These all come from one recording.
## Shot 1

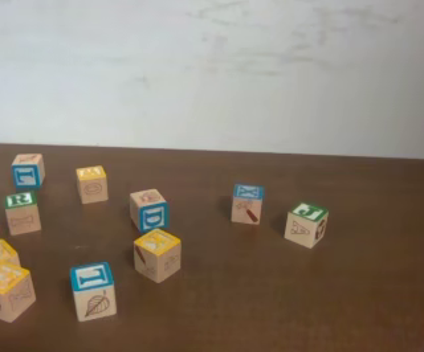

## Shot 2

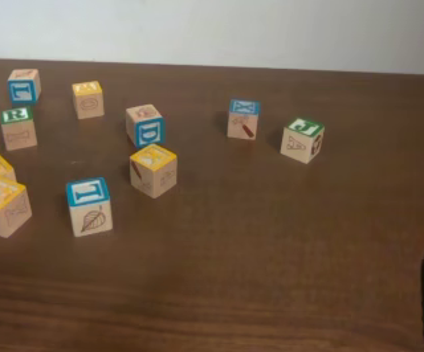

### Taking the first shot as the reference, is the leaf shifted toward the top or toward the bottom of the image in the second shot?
Toward the top.

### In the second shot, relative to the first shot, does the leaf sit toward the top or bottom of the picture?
Top.

